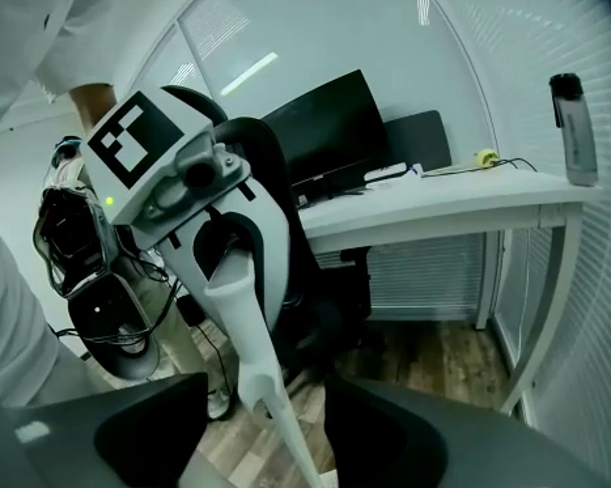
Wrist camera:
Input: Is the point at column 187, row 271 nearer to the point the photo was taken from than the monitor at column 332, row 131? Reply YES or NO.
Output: YES
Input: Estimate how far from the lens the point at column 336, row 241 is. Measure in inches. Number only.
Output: 18.2
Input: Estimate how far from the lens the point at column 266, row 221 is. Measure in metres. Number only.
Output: 0.137
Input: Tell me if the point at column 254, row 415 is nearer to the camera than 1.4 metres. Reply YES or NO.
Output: YES
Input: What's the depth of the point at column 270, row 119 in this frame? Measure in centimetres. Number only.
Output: 84.8
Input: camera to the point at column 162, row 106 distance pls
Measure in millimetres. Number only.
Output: 101
